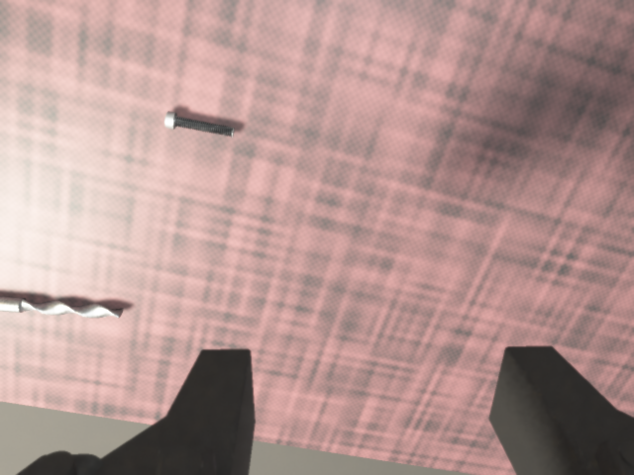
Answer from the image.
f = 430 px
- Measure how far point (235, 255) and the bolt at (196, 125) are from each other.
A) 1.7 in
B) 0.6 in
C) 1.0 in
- A)
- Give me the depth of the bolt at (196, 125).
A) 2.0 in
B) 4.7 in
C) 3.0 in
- B)
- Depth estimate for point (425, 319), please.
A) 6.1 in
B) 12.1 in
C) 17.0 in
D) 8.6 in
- A)
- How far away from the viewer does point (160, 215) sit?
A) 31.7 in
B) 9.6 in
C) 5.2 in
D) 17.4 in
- C)
